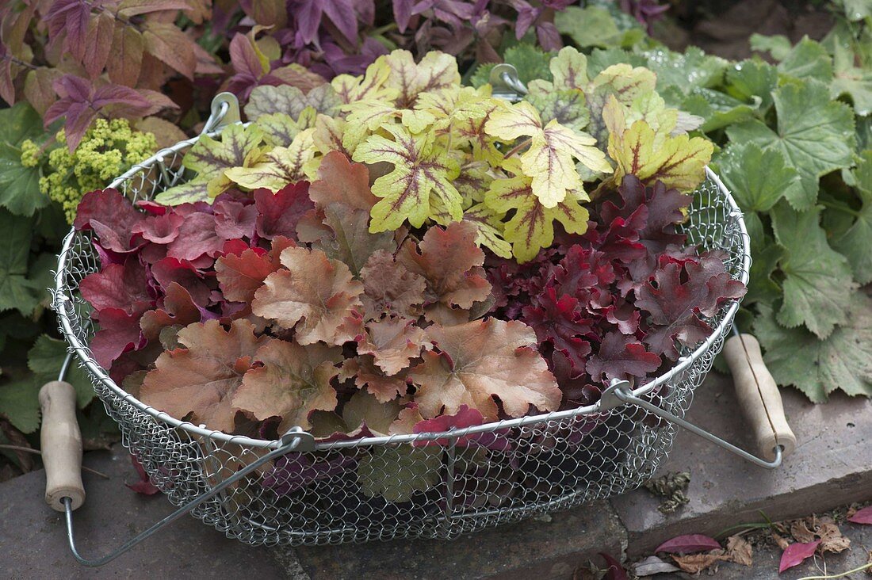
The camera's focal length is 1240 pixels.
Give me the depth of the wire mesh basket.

From the viewpoint of this photo, the wire mesh basket is 0.832 meters away.

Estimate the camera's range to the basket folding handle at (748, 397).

In this image, the depth of the basket folding handle at (748, 397) is roughly 0.981 meters.

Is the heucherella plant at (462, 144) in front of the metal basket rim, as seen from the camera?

No.

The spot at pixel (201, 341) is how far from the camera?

The distance from the camera to the spot at pixel (201, 341) is 0.831 meters.

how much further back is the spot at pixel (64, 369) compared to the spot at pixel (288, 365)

Subtracting the depth of the spot at pixel (288, 365) from that of the spot at pixel (64, 369) gives 0.177 meters.

